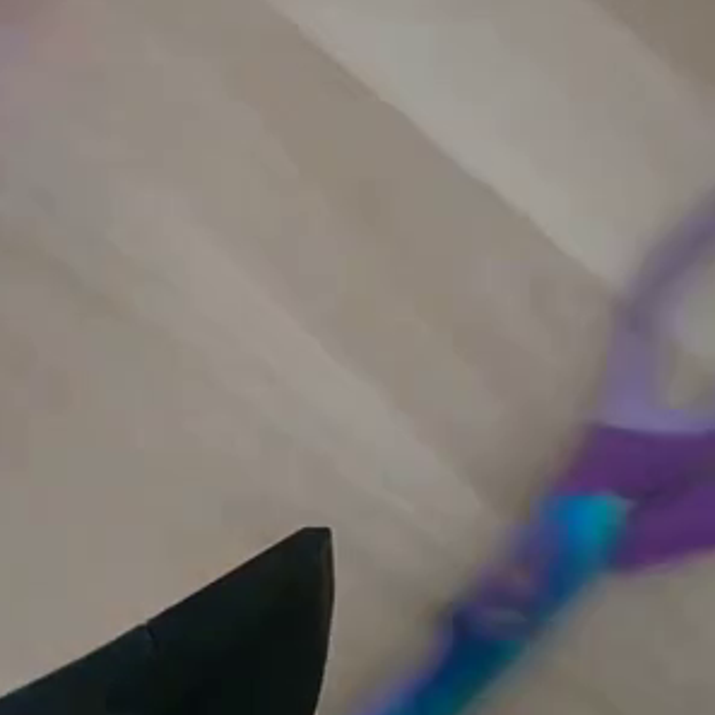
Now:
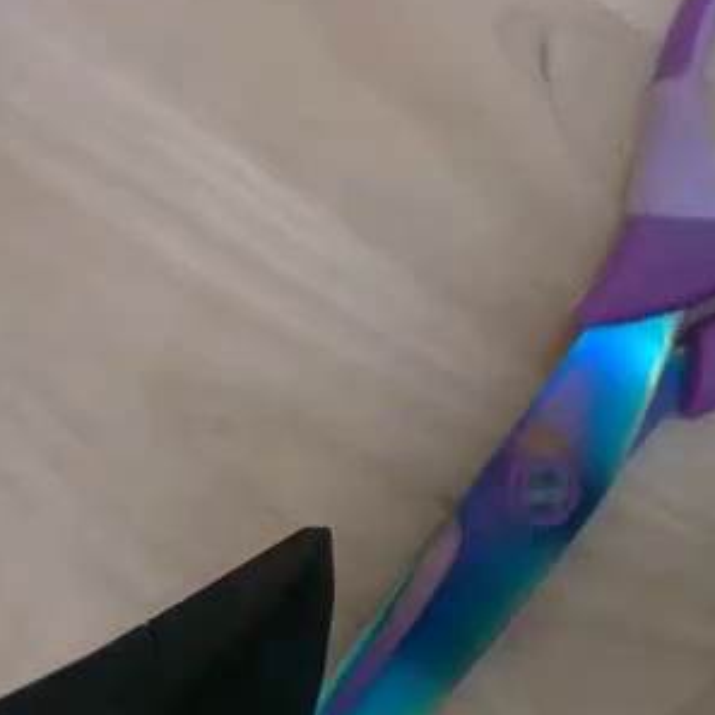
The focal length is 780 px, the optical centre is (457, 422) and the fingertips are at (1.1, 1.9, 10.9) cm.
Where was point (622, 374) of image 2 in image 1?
[583, 524]
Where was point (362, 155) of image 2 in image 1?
[408, 356]
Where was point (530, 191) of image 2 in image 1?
[528, 397]
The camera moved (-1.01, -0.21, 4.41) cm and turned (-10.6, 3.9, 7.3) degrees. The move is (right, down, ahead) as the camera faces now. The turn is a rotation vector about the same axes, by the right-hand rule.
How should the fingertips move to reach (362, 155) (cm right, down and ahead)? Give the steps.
Same point in image 1: (408, 356)
Lens distortion: small
With the camera's turn undone = (408, 356) rotated by (10.6, -3.9, -7.3) degrees = (334, 217)
Shift in y = 217 - 155 = 62 px
Pixels from centre = 217 - 422 = -205 px
Depth = (focal length × move down - pixels from centre × move ahead) / shift = (780 × (-0.21) - (-205) × 4.41) / 62 = (-163.8 - (-904.05)) / 62 = 740.25 / 62 = 11.9 cm
Right of the camera = (x - centre x) × depth / focal length = (362 - 457) × 11.9 / 780 = -1.4 cm
Down from the camera = (y - centre y) × depth / focal length = (155 - 422) × 11.9 / 780 = -4.1 cm
From the fingertips = (right, down, depth) - fingertips = (-1.4, -4.1, 11.9) - (1.1, 1.9, 10.9) = (-2.5, -6.0, 1.0) cm
Would closing now pinch that exact spot? no
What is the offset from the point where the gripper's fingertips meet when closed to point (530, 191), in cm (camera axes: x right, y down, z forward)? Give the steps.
Same point in image 1: (528, 397)
Lens distortion: small
With the camera's turn undone = (528, 397) rotated by (10.6, -3.9, -7.3) degrees = (463, 245)
Shift in x = 463 - 530 = -67 px
Pixels from centre = 463 - 457 = 6 px
Depth = (focal length × move right - pixels from centre × move ahead) / shift = (780 × (-1.01) - 6 × 4.41) / (-67) = (-787.8 - 26.46) / (-67) = -814.26 / (-67) = 12.2 cm
Right of the camera = (x - centre x) × depth / focal length = (530 - 457) × 12.2 / 780 = 1.1 cm
Down from the camera = (y - centre y) × depth / focal length = (191 - 422) × 12.2 / 780 = -3.6 cm
From the fingertips = (right, down, depth) - fingertips = (1.1, -3.6, 12.2) - (1.1, 1.9, 10.9) = (0.0, -5.5, 1.3) cm
Would closing now pinch that exact spot? no
